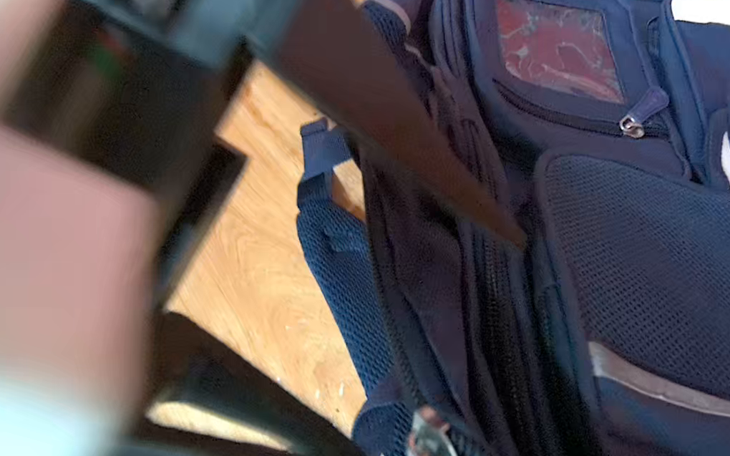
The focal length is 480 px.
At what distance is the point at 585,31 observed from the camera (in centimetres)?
26.9

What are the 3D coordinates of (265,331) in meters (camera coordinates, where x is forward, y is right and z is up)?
(0.372, -0.071, -0.071)

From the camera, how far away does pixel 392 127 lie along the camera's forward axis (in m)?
0.10

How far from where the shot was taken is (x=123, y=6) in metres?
0.09

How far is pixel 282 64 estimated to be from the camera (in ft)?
0.29

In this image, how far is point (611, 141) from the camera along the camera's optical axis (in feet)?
0.87

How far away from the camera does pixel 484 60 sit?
26.3 cm

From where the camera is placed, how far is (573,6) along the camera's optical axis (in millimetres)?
268

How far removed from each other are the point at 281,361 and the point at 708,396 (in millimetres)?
273

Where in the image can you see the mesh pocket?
[721,280]

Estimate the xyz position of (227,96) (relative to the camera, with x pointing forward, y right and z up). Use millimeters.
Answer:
(98, -26, 24)

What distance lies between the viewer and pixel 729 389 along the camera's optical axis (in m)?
0.15
